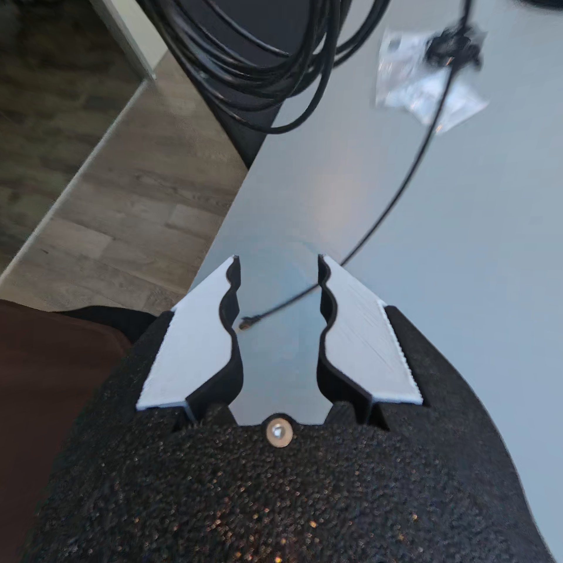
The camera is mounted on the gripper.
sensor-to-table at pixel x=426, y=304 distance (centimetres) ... 32
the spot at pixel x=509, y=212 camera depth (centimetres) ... 34
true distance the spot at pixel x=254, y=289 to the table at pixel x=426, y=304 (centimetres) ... 24
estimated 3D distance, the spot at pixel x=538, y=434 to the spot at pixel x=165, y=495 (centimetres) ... 39
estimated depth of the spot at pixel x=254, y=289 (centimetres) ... 37
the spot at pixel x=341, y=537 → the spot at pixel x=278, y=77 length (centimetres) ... 24
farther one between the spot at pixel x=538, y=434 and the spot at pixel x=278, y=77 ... spot at pixel x=538, y=434
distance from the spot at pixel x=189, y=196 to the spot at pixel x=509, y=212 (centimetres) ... 147
